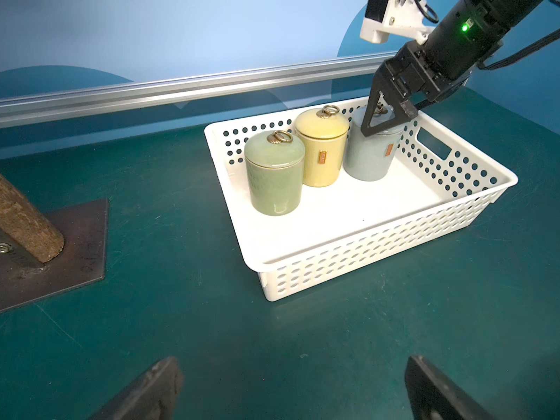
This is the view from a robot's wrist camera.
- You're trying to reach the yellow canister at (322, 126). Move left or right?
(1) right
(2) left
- (1) right
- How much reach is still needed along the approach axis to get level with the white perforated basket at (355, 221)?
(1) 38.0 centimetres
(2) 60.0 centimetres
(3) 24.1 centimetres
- (3) 24.1 centimetres
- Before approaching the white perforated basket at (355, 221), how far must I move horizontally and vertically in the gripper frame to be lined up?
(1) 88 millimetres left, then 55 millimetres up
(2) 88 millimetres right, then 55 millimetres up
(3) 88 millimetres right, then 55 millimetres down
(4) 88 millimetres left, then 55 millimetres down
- (3) 88 millimetres right, then 55 millimetres down
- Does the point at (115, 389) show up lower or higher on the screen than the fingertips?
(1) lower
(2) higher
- (1) lower
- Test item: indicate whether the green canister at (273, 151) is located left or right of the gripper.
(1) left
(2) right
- (1) left
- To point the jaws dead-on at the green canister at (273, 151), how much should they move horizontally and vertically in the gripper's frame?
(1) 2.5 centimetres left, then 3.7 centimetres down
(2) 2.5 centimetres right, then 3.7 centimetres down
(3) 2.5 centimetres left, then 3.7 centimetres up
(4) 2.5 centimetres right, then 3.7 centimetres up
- (3) 2.5 centimetres left, then 3.7 centimetres up
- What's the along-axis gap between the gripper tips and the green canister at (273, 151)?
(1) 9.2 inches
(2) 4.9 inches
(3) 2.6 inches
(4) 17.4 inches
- (1) 9.2 inches
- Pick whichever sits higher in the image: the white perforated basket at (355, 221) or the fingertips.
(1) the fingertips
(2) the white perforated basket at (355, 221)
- (2) the white perforated basket at (355, 221)
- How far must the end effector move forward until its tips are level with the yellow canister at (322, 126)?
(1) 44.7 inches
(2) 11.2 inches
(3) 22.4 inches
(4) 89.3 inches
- (2) 11.2 inches
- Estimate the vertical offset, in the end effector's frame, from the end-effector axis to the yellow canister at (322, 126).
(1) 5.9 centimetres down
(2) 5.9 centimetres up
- (2) 5.9 centimetres up
